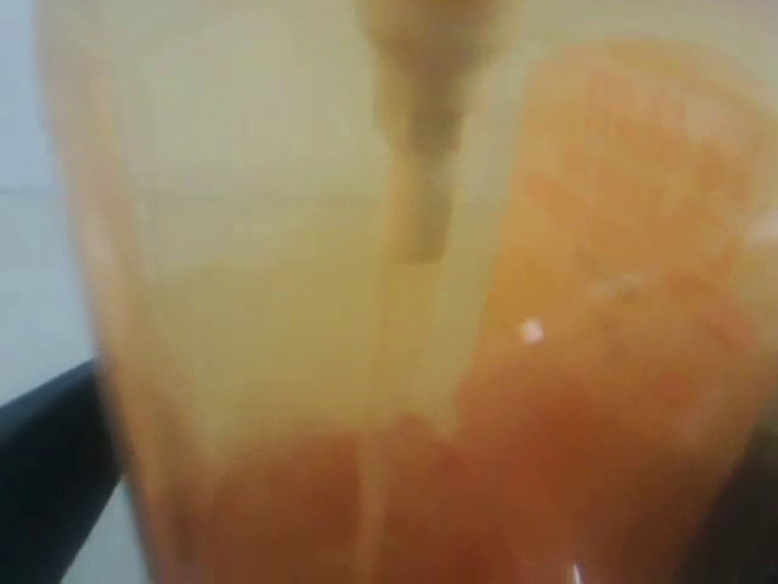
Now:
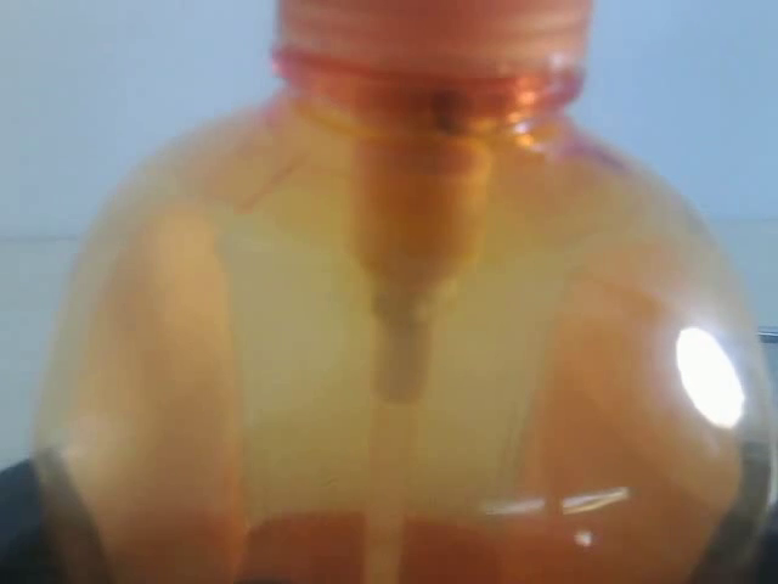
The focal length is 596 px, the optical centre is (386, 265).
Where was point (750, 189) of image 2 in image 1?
out of view
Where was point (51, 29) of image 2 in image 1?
out of view
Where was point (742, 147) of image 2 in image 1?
out of view
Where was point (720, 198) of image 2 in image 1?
out of view
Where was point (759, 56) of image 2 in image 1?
out of view
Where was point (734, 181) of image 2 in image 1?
out of view
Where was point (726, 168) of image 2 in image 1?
out of view
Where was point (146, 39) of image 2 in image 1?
out of view
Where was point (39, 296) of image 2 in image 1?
[33, 255]
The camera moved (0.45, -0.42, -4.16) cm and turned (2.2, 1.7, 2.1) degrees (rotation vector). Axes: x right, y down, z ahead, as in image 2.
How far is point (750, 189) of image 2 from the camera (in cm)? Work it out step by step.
Match in image 1: out of view, so can't triangulate
Depth ≈ 51.5 cm
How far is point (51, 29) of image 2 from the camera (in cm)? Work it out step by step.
Match in image 1: out of view, so can't triangulate
Depth ≈ 40.3 cm
